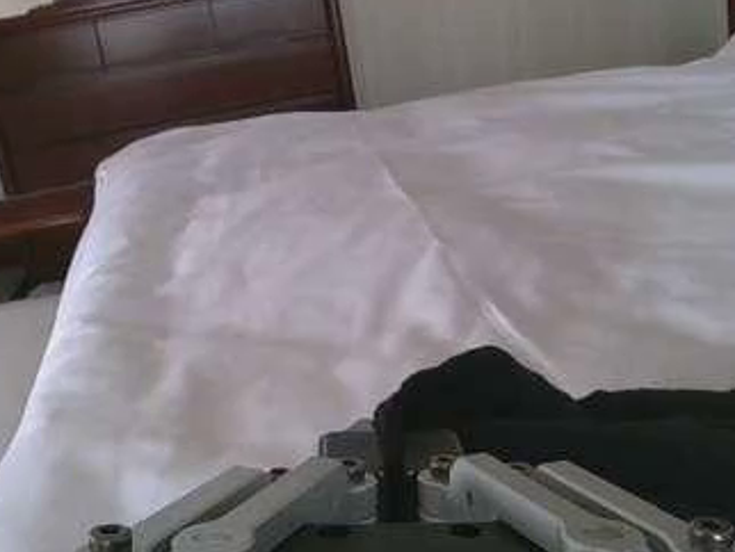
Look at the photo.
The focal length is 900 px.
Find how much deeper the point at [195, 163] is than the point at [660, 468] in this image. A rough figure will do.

34 inches

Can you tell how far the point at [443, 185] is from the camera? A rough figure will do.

33 inches

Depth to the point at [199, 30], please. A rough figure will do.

108 inches

